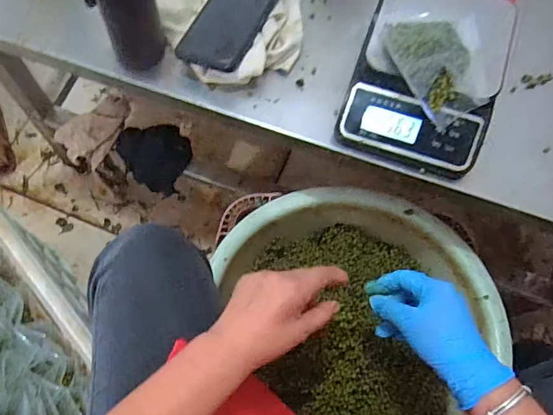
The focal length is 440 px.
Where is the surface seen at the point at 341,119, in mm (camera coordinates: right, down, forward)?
(71, -97, 516)

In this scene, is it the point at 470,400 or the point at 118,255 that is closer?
the point at 470,400

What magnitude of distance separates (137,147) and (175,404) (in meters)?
0.557

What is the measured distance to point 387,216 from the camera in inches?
24.69

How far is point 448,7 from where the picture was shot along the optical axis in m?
0.529

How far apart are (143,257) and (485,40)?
424 millimetres

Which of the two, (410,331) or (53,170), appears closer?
(410,331)

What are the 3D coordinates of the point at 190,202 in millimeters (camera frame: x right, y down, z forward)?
(-189, -11, 956)

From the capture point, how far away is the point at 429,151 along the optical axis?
1.675ft

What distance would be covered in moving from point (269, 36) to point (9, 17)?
0.336 meters

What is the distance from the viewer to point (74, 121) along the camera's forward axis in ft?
2.465

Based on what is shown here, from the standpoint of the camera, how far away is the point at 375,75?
0.516 meters

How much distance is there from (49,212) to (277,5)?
656 mm

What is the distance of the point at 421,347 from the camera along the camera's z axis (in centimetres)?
40.7

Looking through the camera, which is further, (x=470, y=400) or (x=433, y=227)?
(x=433, y=227)

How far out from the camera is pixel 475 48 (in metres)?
0.502

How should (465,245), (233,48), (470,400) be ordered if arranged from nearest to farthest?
(470,400)
(233,48)
(465,245)

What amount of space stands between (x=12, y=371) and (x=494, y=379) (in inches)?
21.42

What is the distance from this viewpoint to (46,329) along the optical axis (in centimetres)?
57.1

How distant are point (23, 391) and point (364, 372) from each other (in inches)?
17.21

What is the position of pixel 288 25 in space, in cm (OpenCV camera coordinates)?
(1.2, -22.1, 57.3)

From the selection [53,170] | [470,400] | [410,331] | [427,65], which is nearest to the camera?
[470,400]

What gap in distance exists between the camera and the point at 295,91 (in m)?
0.550
